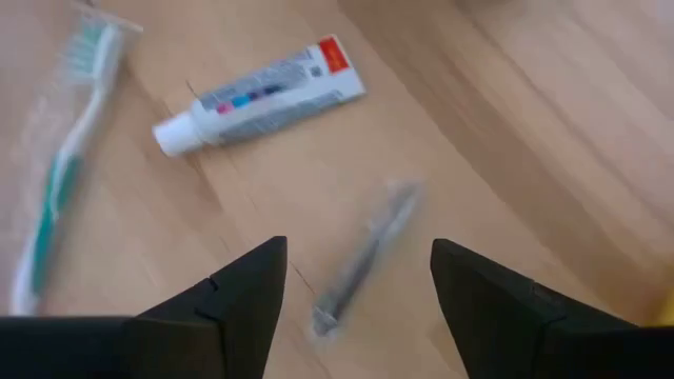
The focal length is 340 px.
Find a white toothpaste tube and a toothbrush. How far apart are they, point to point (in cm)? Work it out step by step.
White toothpaste tube: pixel (308, 82), depth ~ 16.9 cm
Toothbrush: pixel (95, 51), depth ~ 17.7 cm
Difference across the image ~ 11.3 cm
Depth difference = 17.7 - 16.9 = 0.8 cm
Distance = sqrt(difference across the image**2 + depth difference**2) = sqrt(11.3**2 + 0.8**2) = 11.3 cm
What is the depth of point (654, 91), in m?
0.161
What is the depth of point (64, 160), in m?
0.172
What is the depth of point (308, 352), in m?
0.156
